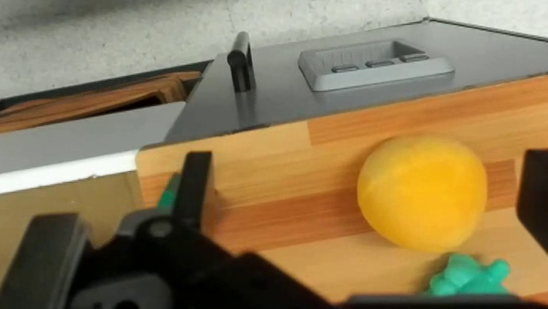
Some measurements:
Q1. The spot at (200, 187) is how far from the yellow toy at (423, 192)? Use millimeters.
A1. Best guess: 200 millimeters.

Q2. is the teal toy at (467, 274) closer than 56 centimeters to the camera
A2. yep

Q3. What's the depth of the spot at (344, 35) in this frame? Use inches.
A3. It's roughly 35.5 inches from the lens.

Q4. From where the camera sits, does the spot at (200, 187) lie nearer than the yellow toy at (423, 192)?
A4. yep

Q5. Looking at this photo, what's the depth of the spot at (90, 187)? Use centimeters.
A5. The camera is 43.0 centimeters from the spot at (90, 187).

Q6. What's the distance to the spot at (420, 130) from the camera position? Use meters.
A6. About 0.340 meters.

